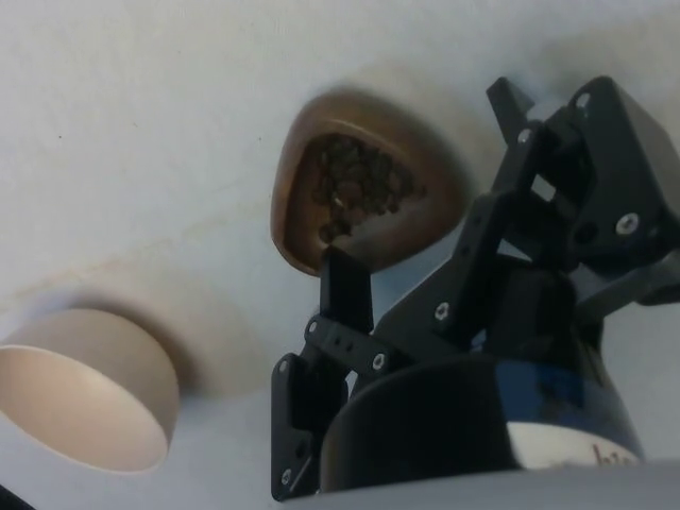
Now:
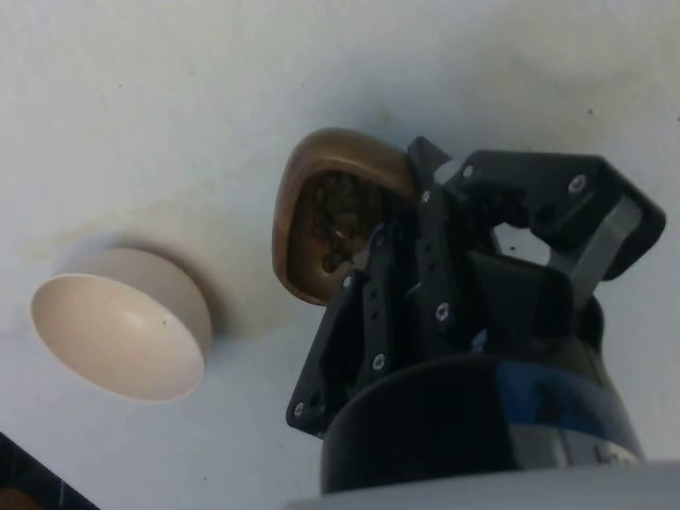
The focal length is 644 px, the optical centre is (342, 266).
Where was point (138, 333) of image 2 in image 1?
[106, 392]
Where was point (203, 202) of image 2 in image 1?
[165, 262]
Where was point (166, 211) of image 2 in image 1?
[126, 270]
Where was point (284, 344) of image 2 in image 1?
[263, 407]
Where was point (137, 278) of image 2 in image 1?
[90, 350]
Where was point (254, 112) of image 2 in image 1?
[214, 171]
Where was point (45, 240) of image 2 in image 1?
[3, 294]
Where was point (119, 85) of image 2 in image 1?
[64, 139]
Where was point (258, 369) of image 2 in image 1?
[238, 430]
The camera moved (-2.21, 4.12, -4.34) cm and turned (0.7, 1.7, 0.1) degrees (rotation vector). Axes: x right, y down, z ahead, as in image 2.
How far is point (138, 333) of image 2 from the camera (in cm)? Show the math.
Same point in image 1: (106, 392)
Lens distortion: small
Corrected for the turn = (106, 392) rotated by (-0.7, -1.7, -0.1) degrees = (84, 402)
Shift in y = 402 − 333 = 69 px
Pixels from centre = 402 − 266 = 136 px
Depth = (focal length × move down − pixels from centre × move ahead) ÷ shift = (644 × 4.12 − 136 × (-4.34)) ÷ 69 = (2653.28 − (-590.24)) ÷ 69 = 3243.52 ÷ 69 = 47.0 cm
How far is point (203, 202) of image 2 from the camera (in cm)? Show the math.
Same point in image 1: (165, 262)
Lens distortion: small
Corrected for the turn = (165, 262) rotated by (-0.7, -1.7, -0.1) degrees = (144, 270)
Shift in y = 270 − 202 = 68 px
Pixels from centre = 270 − 266 = 4 px
Depth = (focal length × move down − pixels from centre × move ahead) ÷ shift = (644 × 4.12 − 4 × (-4.34)) ÷ 68 = (2653.28 − (-17.36)) ÷ 68 = 2670.64 ÷ 68 = 39.3 cm
